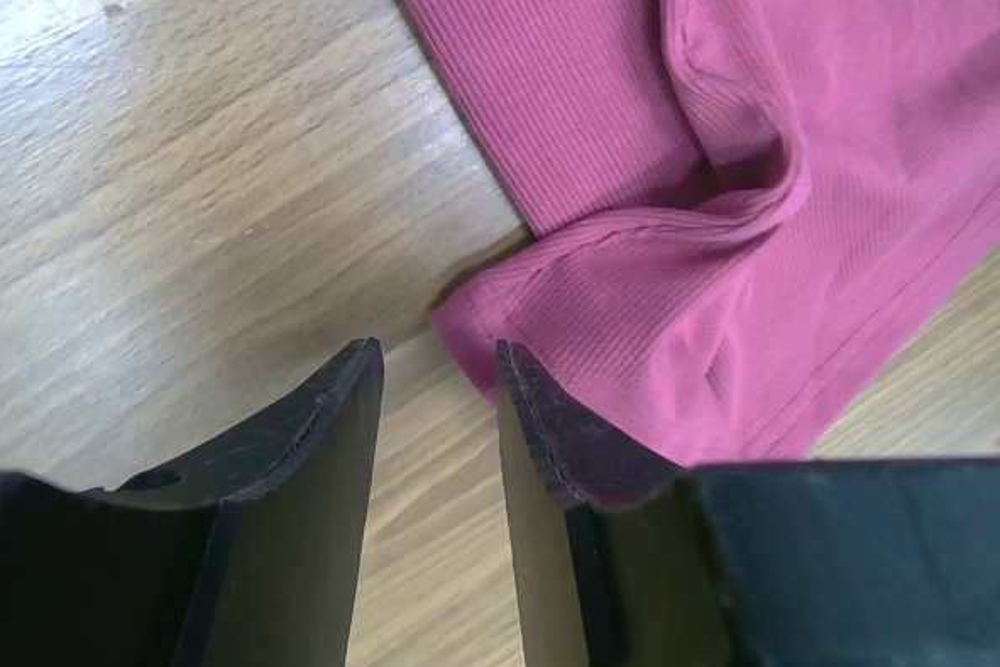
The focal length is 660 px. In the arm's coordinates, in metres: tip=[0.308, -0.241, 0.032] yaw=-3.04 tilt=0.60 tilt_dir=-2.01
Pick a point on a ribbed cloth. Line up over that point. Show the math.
Ribbed cloth: pixel (719, 70)
Going straight down, the gripper lands at: (414, 317)
Offset right in the picture ≈ 0.076 m
Offset up in the picture ≈ 0.058 m
Picture right, in the arm's axes = (cos(yaw), sin(yaw)) = (cos(-3.04), sin(-3.04)) = (-0.995, -0.101)
Picture up, in the arm's axes = (-sin(yaw), cos(yaw)) = (0.101, -0.995)
Move = offset right × picture right + offset up × picture up = 0.076 × (-0.995, -0.101) + 0.058 × (0.101, -0.995) = (-0.070, -0.065) m
Target = tip + move = (0.308, -0.241) + (-0.070, -0.065) = (0.238, -0.306) m
Distance to move = √((-0.070)² + (-0.065)²) = 0.096 m
Already lined up (within 0.02 m)? 0.096 ≥ 0.02, so no
